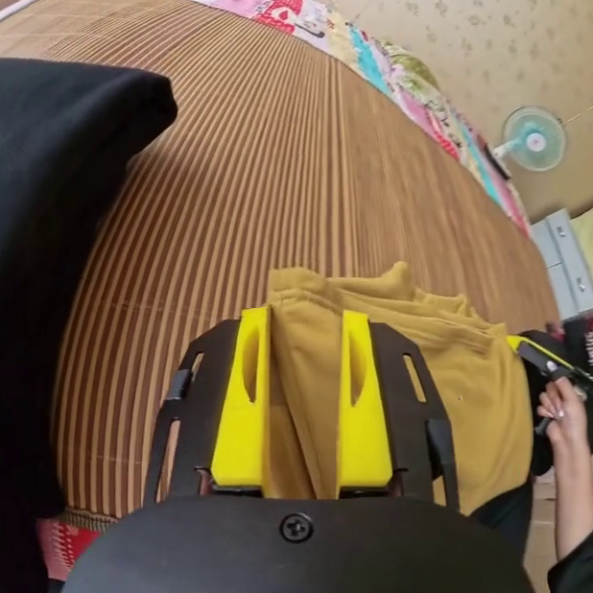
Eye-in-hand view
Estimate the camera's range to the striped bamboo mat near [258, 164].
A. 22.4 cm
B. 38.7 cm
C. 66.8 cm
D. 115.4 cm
B
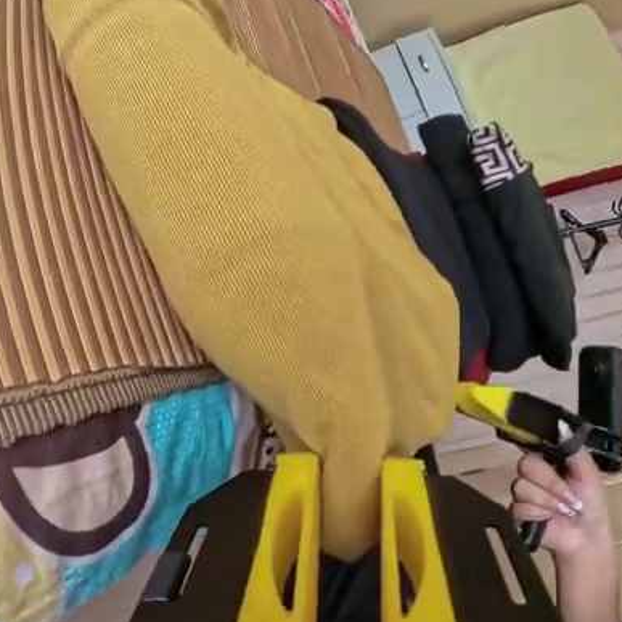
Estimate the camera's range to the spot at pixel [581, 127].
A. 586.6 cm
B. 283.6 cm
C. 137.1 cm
B
